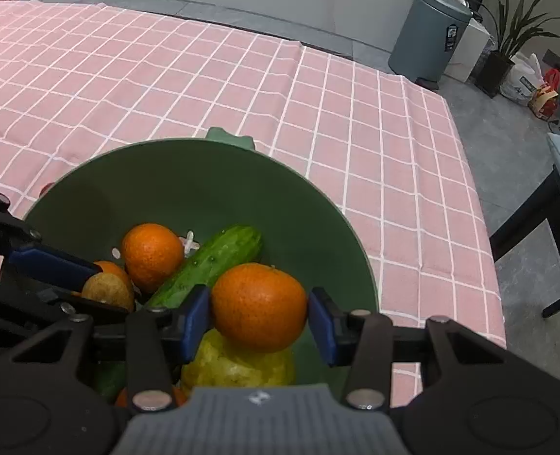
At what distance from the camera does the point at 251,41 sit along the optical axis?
482mm

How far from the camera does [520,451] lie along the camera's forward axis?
3.9cm

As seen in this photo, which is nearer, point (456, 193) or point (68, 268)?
point (68, 268)

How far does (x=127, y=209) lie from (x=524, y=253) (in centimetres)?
111.8

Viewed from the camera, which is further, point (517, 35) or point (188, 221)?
point (517, 35)

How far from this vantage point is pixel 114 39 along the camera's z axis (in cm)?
42.7

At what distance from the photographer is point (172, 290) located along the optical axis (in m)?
0.197

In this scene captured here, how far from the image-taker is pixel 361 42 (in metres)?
1.508

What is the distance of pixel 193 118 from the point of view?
35.6 cm

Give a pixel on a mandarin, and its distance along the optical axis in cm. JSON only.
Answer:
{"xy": [259, 306], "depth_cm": 12.9}

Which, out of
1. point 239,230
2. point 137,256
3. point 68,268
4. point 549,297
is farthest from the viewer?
point 549,297

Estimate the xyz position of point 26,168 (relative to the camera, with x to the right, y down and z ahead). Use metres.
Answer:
(-0.232, -0.051, 0.273)

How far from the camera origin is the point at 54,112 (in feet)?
1.051

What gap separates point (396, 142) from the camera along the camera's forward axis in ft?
1.328

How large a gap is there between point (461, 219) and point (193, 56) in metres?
0.380

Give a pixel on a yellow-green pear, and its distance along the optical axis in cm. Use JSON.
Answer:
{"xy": [239, 365], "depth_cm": 15.8}

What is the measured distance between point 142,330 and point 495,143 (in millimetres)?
1588

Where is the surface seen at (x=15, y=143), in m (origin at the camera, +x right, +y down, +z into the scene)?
(-0.262, -0.080, 0.285)

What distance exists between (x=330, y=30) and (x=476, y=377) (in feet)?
5.631
